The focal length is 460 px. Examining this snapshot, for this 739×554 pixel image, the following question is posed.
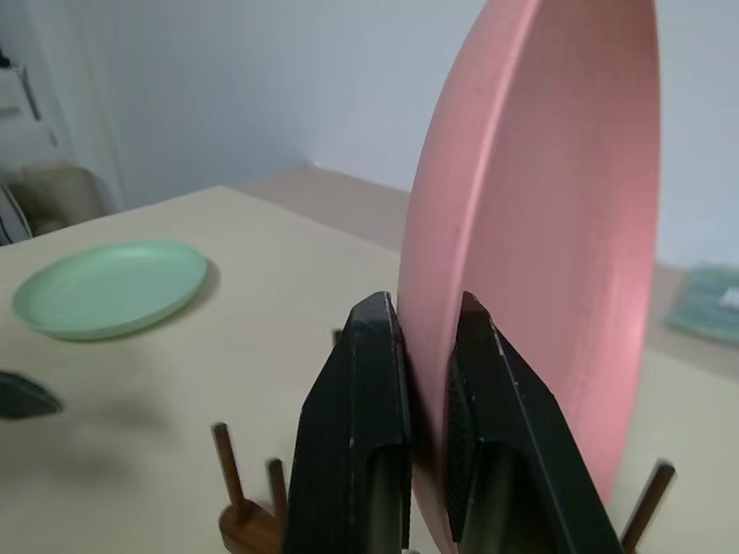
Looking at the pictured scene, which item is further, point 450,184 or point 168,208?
point 168,208

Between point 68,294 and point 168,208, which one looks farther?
point 168,208

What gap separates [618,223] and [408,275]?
0.167 metres

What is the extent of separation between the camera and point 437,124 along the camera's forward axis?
0.076m

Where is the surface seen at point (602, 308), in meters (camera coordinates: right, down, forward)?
(0.107, 0.014, 0.203)

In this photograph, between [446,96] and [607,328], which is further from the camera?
[607,328]

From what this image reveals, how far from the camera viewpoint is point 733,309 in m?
0.444

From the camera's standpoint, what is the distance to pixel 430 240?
0.224ft

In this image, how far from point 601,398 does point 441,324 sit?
0.541ft

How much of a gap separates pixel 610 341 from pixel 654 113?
3.81 inches

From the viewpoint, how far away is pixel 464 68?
75 millimetres

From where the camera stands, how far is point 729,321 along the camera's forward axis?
440mm

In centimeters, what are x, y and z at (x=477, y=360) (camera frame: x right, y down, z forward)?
(1.7, 1.2, 6.6)

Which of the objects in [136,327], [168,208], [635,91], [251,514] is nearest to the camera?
[635,91]

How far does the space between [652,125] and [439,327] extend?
17.1cm

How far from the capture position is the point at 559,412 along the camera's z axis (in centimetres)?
6.3

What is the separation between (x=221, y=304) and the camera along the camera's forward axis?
485 mm

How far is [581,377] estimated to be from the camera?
195 millimetres

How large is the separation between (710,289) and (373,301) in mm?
548

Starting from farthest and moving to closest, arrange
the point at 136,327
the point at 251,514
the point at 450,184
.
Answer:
the point at 136,327, the point at 251,514, the point at 450,184

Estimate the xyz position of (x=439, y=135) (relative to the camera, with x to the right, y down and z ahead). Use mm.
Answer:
(12, -23, 73)

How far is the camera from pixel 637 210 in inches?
7.86
